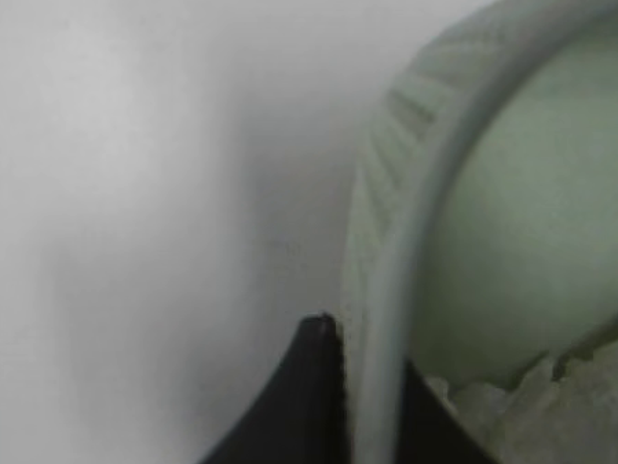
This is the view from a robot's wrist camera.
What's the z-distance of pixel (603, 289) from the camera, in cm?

18.8 centimeters

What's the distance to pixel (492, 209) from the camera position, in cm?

18.2 centimeters

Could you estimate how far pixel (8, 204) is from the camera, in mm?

194 millimeters

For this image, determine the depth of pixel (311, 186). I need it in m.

0.206 meters

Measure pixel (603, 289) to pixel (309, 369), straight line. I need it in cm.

12.1 centimeters

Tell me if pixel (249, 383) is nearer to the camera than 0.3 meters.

yes

